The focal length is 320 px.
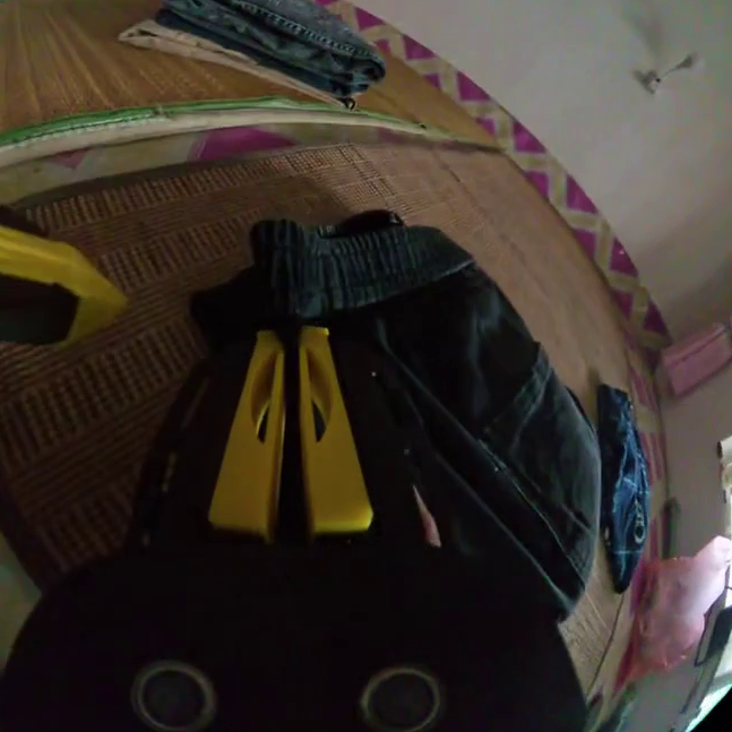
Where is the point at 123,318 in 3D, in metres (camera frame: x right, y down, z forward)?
(-0.161, -0.029, 0.174)

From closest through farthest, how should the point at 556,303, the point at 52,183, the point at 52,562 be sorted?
the point at 52,562, the point at 52,183, the point at 556,303

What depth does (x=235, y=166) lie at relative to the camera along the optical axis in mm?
291

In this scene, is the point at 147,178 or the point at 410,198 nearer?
the point at 147,178

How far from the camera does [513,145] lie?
155.9 centimetres

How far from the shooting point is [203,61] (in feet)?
1.119

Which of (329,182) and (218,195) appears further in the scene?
(329,182)

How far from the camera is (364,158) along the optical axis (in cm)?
46.8

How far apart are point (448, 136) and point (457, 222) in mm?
596

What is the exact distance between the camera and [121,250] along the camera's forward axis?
186 millimetres

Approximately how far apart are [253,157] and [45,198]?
239 millimetres

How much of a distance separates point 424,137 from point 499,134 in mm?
1301

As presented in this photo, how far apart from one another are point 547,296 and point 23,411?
2.888 feet

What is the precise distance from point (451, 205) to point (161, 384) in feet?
1.989

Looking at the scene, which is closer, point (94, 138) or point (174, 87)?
point (94, 138)

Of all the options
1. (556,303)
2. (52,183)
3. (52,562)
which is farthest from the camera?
(556,303)

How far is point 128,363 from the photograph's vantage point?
16.8 cm

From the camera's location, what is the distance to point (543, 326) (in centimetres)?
60.0

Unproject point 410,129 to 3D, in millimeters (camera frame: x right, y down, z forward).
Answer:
(141, -596, 693)

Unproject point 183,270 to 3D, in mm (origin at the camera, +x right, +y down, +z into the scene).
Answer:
(-140, -73, 214)

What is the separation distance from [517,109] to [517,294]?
5.587 ft

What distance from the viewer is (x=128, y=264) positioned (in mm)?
187

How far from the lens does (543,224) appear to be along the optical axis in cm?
111.1
